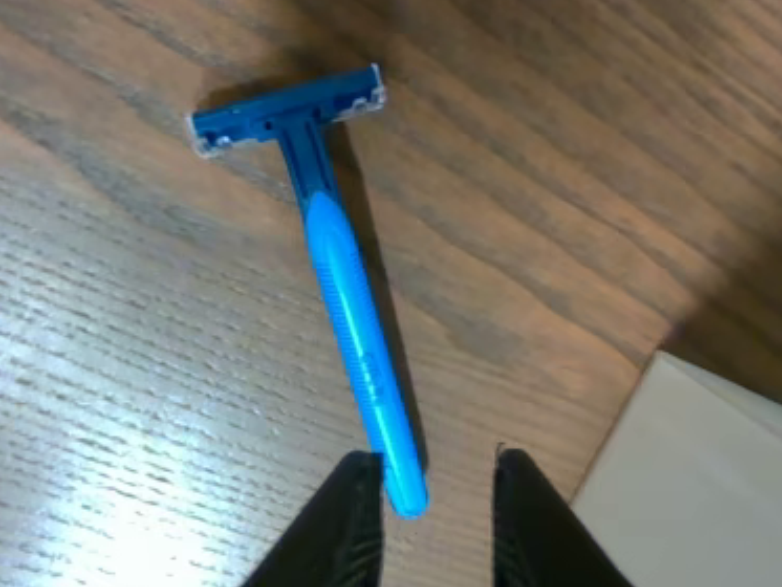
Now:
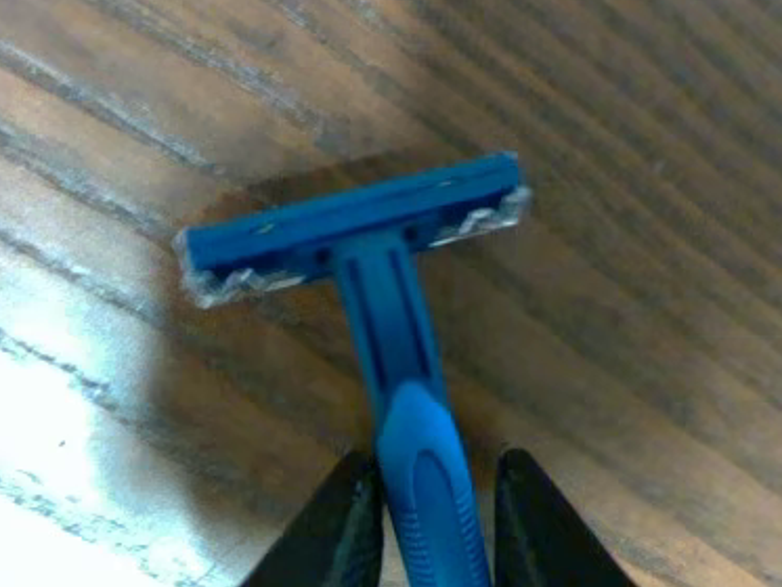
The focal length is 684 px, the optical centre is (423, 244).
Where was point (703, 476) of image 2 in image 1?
[599, 141]
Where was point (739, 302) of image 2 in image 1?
[613, 25]
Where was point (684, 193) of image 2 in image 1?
out of view
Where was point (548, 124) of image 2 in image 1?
out of view
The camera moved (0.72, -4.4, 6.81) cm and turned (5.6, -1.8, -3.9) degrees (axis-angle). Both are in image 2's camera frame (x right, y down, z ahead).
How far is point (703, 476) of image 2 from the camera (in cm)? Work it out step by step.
In image 1: (599, 141)
Lens distortion: small
With the camera's turn undone = (599, 141) rotated by (-5.6, 1.8, 3.9) degrees = (625, 221)
Parallax in y = 221 - 476 = -255 px
Pixels from centre = 221 - 244 = -23 px
Depth = (focal length * move down - pixels from centre * move ahead) / parallax = (684 * (-4.4) - (-23) * 6.81) / (-255) = (-3009.6 - (-156.63)) / (-255) = -2852.97 / (-255) = 11.2 cm
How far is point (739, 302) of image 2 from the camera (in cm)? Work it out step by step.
In image 1: (613, 25)
Lens distortion: small
With the camera's turn undone = (613, 25) rotated by (-5.6, 1.8, 3.9) degrees = (643, 109)
Parallax in y = 109 - 302 = -193 px
Pixels from centre = 109 - 244 = -135 px
Depth = (focal length * move down - pixels from centre * move ahead) / parallax = (684 * (-4.4) - (-135) * 6.81) / (-193) = (-3009.6 - (-919.35)) / (-193) = -2090.25 / (-193) = 10.8 cm
